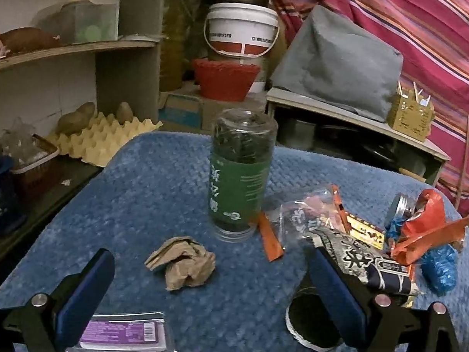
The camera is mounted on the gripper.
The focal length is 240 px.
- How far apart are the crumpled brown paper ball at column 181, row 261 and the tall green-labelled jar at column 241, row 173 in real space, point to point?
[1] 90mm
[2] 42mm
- [1]
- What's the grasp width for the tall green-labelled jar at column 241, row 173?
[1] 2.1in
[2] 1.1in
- [1]
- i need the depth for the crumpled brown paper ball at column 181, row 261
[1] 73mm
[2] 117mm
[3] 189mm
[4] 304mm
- [3]
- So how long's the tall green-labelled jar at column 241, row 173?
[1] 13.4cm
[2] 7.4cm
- [1]
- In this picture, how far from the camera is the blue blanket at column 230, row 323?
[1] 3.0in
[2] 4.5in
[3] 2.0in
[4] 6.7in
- [4]
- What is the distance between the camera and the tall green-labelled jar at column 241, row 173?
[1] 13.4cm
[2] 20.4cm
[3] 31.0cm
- [2]
